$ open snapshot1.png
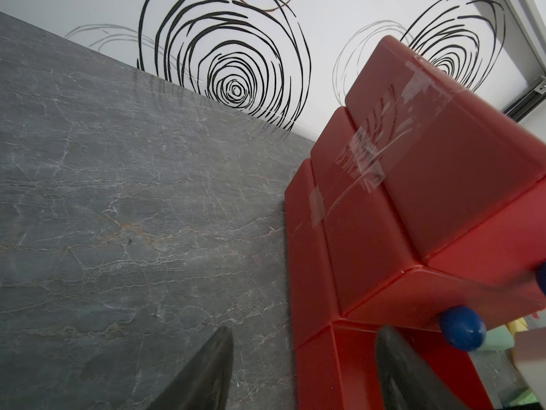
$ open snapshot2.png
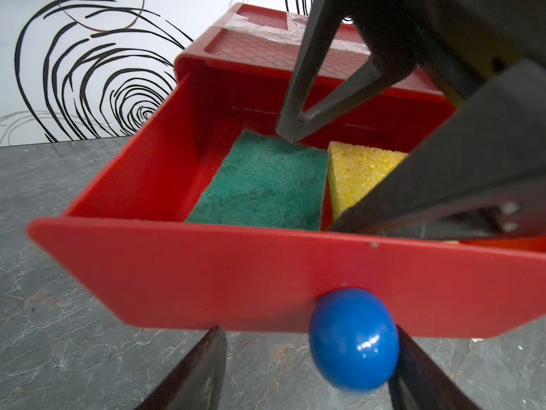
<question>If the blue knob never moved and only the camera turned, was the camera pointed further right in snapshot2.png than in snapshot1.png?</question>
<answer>yes</answer>
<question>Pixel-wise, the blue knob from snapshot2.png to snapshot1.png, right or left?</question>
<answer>right</answer>
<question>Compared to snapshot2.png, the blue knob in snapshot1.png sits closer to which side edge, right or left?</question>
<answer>right</answer>
